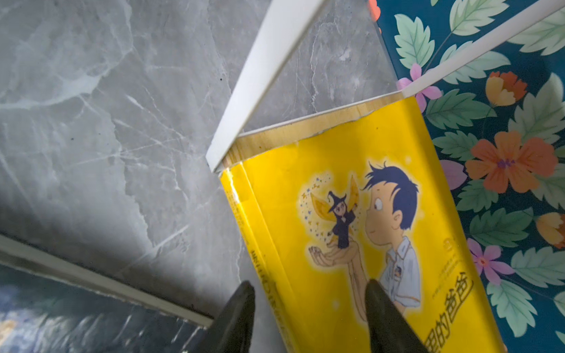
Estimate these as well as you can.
Say how far the shelf at pixel [273, 52] is from the spot at [147, 167]. (Unit: centimeters) A rough figure will do. Answer in JSON.
=> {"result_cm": 13}
How far off is the shelf at pixel [273, 52] from whoever took this picture in centimeters? A rough figure will do. Answer in JSON.
=> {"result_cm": 6}
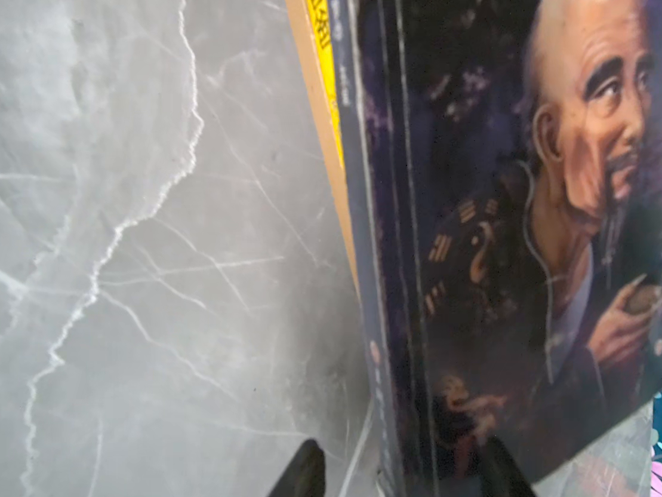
Say how far the spot at [188, 268] is from the portrait book at pixel [574, 162]. (Unit: centimeters) A rough figure will do. Answer in JSON.
=> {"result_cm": 11}
How far off is the portrait book at pixel [574, 162] from whoever took this picture in centimeters? A rough figure will do. Answer in JSON.
=> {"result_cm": 8}
